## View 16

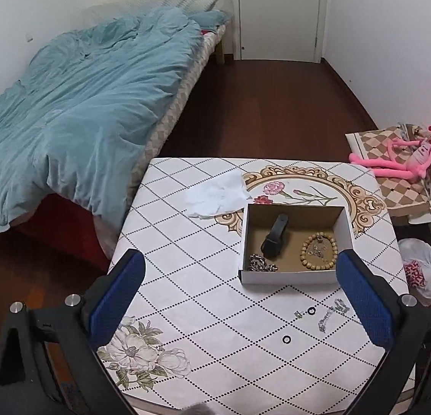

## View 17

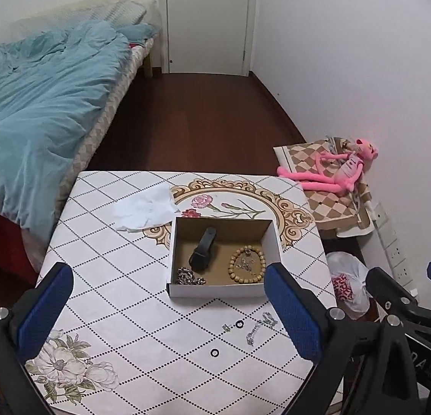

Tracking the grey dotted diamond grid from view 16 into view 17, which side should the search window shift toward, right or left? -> left
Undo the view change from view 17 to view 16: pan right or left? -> right
